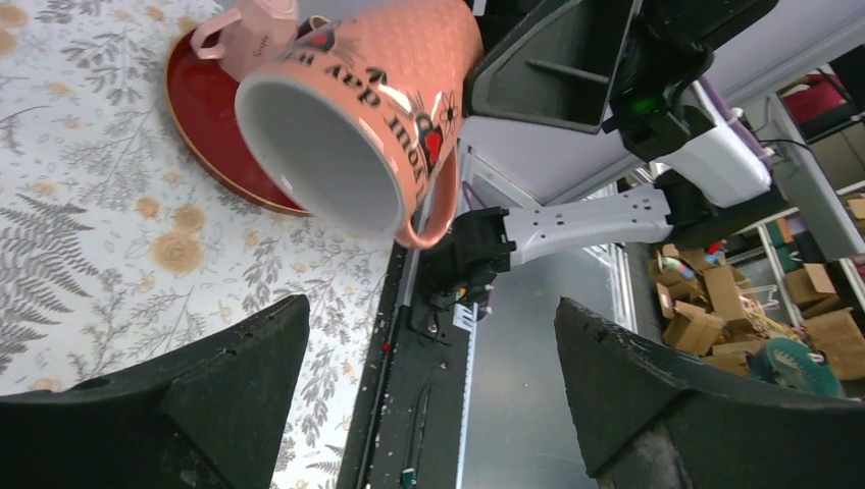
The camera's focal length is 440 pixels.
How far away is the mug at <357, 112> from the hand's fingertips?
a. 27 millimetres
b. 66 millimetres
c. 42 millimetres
b
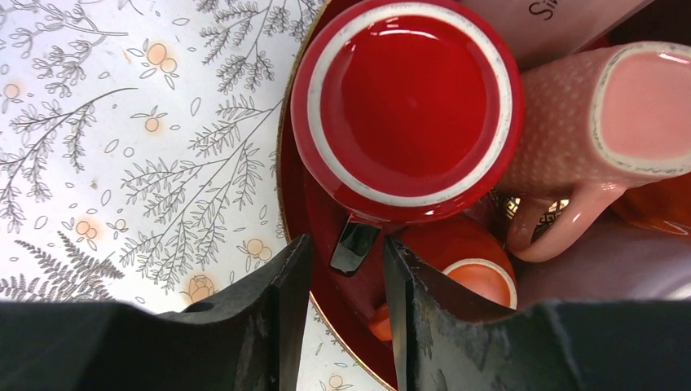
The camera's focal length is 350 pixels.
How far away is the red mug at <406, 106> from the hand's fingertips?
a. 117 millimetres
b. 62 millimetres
b
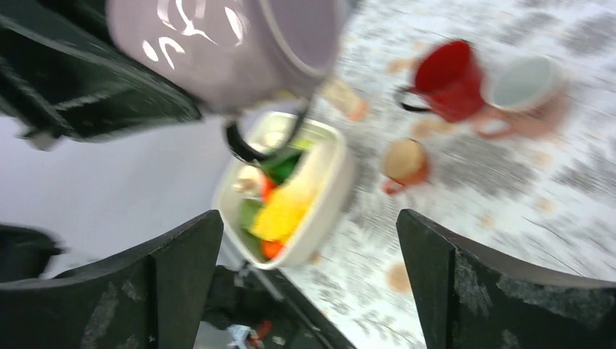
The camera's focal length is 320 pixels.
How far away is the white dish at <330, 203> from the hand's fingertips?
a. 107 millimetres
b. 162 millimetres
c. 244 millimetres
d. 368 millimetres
d
